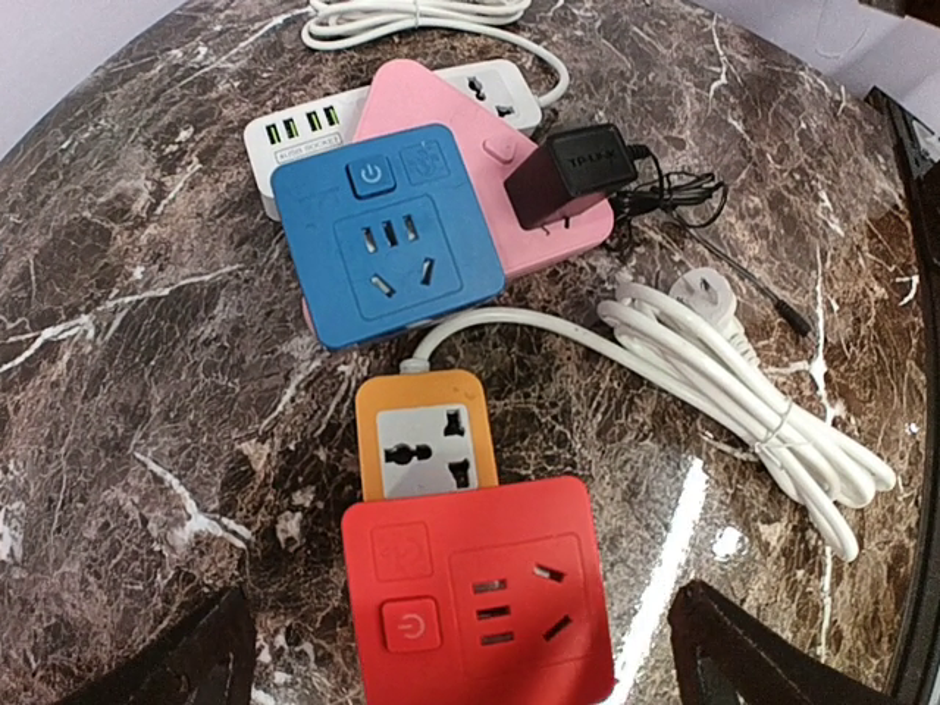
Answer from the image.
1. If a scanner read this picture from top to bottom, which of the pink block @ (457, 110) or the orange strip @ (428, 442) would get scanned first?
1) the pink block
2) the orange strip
1
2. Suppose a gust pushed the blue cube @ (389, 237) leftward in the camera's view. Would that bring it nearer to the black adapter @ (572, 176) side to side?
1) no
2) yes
1
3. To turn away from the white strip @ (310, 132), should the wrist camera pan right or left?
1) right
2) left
1
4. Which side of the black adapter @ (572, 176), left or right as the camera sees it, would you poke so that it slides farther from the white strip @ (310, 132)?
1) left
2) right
1
